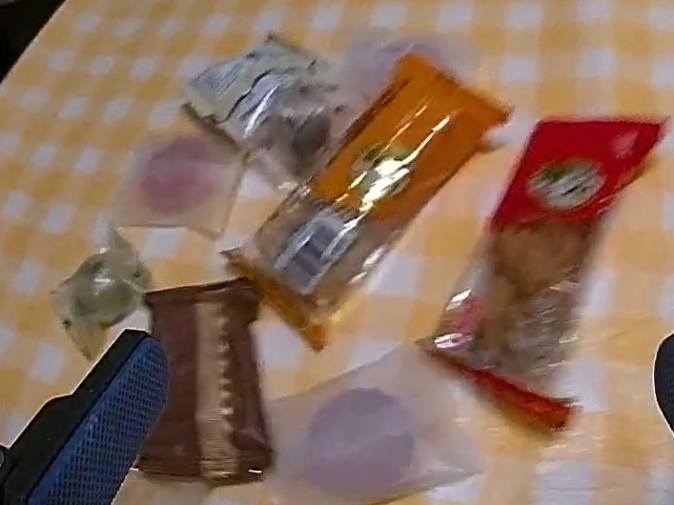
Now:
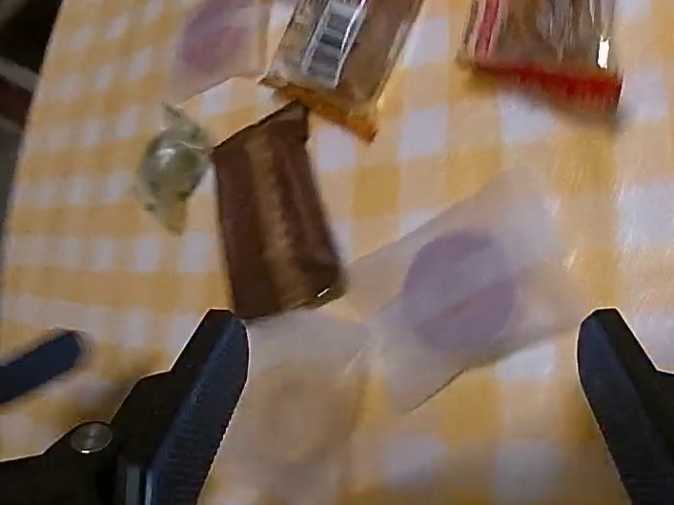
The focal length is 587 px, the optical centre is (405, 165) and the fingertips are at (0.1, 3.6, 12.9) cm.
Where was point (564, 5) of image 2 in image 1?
[541, 330]
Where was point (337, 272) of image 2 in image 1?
[270, 456]
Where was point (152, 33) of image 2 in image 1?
[108, 136]
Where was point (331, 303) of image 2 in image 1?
[257, 481]
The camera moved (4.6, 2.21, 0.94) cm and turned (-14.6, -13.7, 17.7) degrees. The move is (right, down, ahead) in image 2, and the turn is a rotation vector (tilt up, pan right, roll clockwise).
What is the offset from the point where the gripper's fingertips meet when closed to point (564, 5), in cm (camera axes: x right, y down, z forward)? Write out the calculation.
Match in image 1: (541, 330)
Lens distortion: small
Without the rotation = (541, 330) rotated by (14.6, 13.7, -17.7) degrees = (717, 112)
Parallax in x = 717 − 564 = 153 px
Pixels from centre = 717 − 405 = 312 px
Depth = (focal length × move right − pixels from centre × move ahead) / parallax = (587 × 4.6 − 312 × 0.94) / 153 = (2700.2 − 293.28) / 153 = 2406.92 / 153 = 15.7 cm
Right of the camera ≈ 4.5 cm
Down from the camera ≈ -4.5 cm
From the fingertips = (right, down, depth) − fingertips = (4.5, -4.5, 15.7) − (0.1, 3.6, 12.9) = (4.4, -8.1, 2.8) cm
If I closed now, would that point be between the fingertips? no
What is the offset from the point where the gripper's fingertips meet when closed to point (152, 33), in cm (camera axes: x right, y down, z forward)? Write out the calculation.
Match in image 1: (108, 136)
Lens distortion: significant, but it mostly cancels in the depth
Without the rotation = (108, 136) rotated by (14.6, 13.7, -17.7) degrees = (244, 59)
Parallax in x = 244 − 152 = 92 px
Pixels from centre = 244 − 405 = -161 px
Depth = (focal length × move right − pixels from centre × move ahead) / parallax = (587 × 4.6 − (-161) × 0.94) / 92 = (2700.2 − (-151.34)) / 92 = 2851.54 / 92 = 31.0 cm
Right of the camera ≈ -14.6 cm
Down from the camera ≈ -7.6 cm
From the fingertips = (right, down, depth) − fingertips = (-14.6, -7.6, 31.0) − (0.1, 3.6, 12.9) = (-14.7, -11.2, 18.1) cm
If I closed now, would that point be between the fingertips? no
